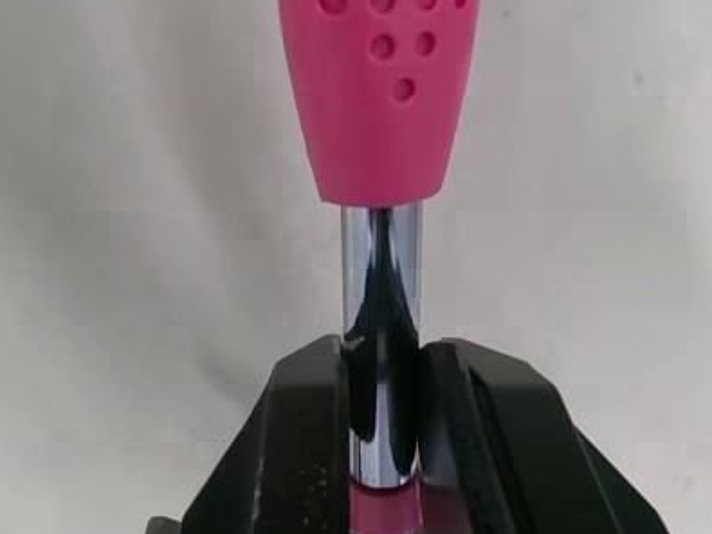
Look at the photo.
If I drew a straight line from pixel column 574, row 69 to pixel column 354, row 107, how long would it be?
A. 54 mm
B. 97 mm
A. 54 mm
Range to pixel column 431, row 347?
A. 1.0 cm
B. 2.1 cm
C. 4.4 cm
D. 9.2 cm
D. 9.2 cm
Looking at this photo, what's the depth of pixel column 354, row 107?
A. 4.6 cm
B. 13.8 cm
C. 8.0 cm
C. 8.0 cm
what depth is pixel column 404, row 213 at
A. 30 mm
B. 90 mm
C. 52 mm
B. 90 mm
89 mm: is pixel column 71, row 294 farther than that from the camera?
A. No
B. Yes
B. Yes
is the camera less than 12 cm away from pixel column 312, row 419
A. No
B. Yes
B. Yes
